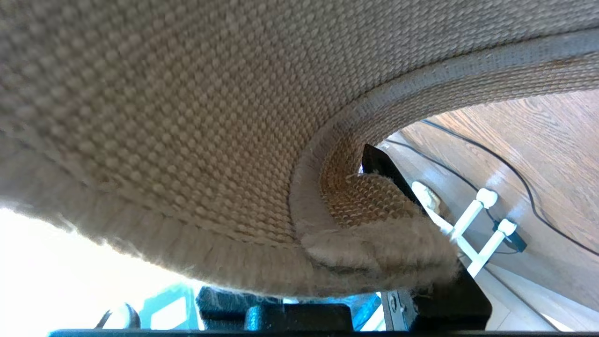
Query: What's the spatial distance between the surface at (581, 158) and the surface at (531, 138)? Measure in cm. Tell me briefly.
Result: Just about 7.9cm.
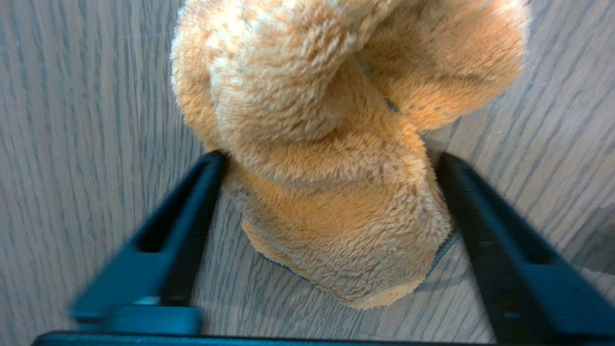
Query: What's the spatial distance between the surface at (581, 18) and the surface at (571, 66)? Measure in cm. Tell me briefly.
Result: Just about 1.5cm.
